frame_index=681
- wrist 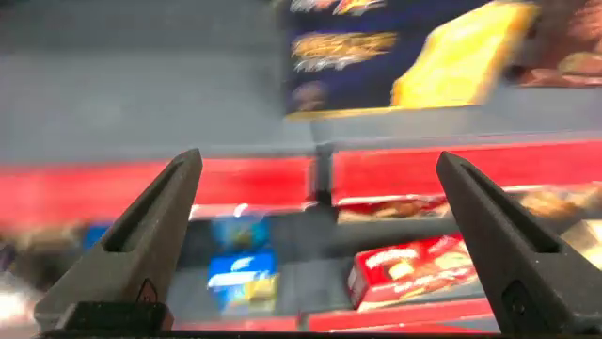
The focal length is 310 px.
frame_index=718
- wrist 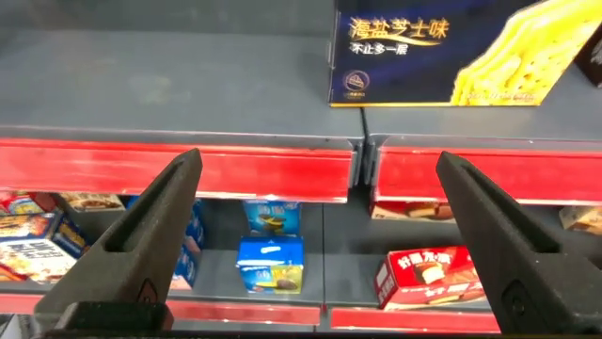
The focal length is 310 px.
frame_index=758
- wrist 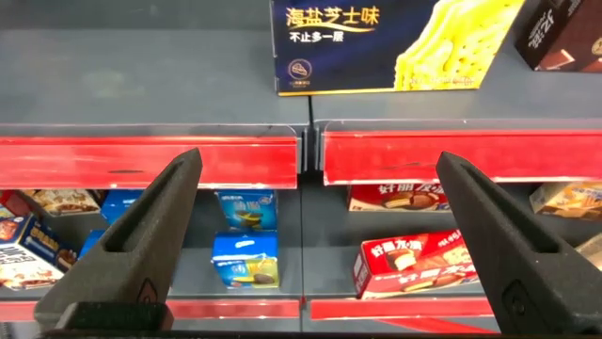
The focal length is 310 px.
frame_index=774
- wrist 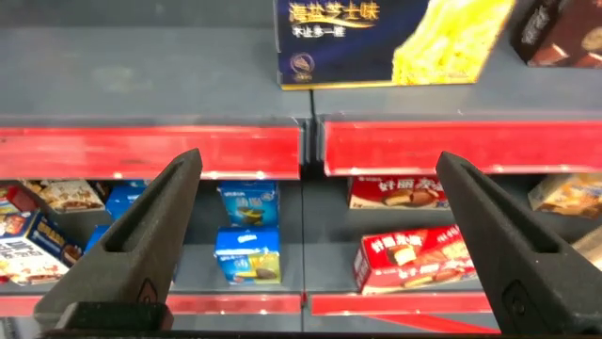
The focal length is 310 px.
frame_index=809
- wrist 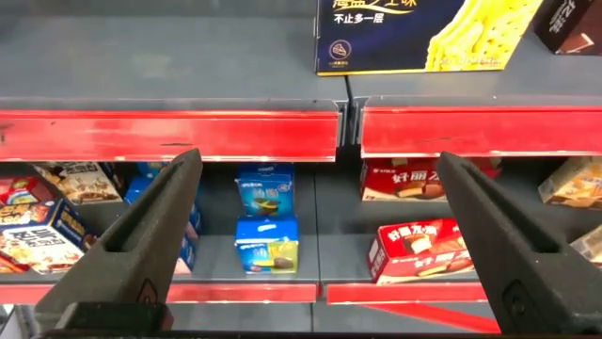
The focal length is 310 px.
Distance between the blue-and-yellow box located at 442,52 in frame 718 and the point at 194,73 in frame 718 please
The distance is about 7.6 inches.
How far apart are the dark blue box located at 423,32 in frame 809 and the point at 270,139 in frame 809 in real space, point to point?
Close to 5.5 inches.
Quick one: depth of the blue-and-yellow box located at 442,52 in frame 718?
Looks like 7.7 inches.
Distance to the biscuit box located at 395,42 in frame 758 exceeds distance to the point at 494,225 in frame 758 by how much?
Roughly 4.7 inches farther from the camera.
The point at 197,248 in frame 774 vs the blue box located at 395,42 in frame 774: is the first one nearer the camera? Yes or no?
No
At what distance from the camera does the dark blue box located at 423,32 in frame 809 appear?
That's 9.0 inches.
